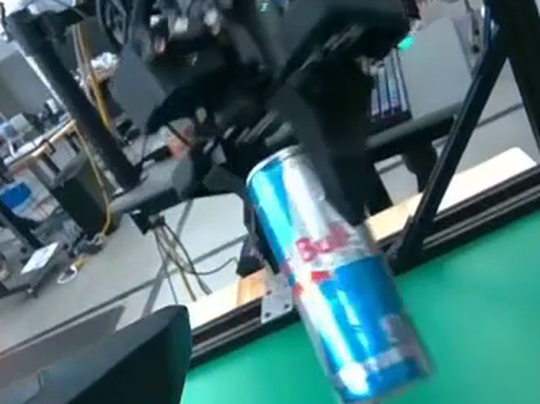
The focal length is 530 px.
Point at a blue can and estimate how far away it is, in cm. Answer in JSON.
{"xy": [341, 281], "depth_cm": 26.4}
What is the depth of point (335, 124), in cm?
27.4
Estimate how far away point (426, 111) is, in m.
0.934
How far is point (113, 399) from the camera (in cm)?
7.5
